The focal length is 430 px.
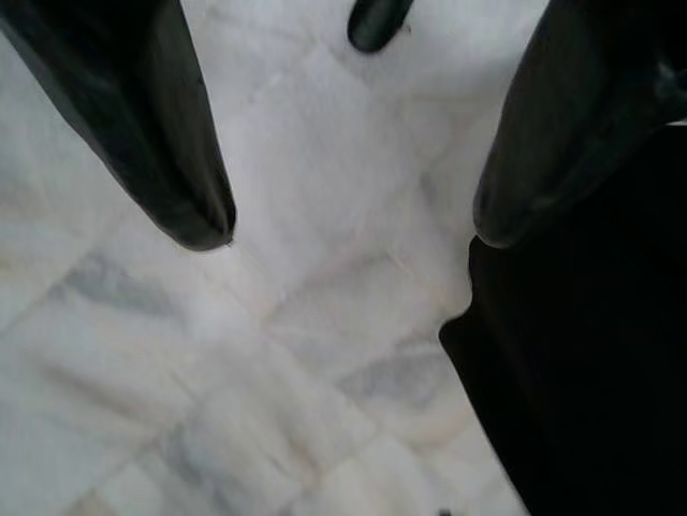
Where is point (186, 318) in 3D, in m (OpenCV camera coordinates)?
(-0.267, 0.092, 0.725)

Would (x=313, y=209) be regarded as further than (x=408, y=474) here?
No

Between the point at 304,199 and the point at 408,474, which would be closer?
the point at 304,199

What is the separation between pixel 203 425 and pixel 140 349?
0.610 feet

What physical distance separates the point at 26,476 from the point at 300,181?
79.4cm

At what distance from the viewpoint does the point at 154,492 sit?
0.844 metres

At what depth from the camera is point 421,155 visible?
2.144 ft

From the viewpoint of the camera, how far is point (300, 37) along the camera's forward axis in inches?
23.63

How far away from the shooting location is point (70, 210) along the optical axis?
2.182ft

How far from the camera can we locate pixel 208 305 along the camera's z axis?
71.8cm

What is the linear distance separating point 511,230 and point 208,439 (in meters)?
0.843

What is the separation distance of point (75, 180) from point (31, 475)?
0.604 meters

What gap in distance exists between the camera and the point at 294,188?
66.4cm

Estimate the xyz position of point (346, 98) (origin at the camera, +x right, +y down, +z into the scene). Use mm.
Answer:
(5, -244, 627)

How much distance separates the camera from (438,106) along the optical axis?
2.078 ft

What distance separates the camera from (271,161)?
0.651 metres

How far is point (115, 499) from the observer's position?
0.847 meters

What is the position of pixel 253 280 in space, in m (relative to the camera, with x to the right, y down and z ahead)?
(-0.147, 0.025, 0.705)

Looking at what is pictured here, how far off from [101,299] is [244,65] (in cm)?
44.7

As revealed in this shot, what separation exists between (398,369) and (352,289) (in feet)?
0.583
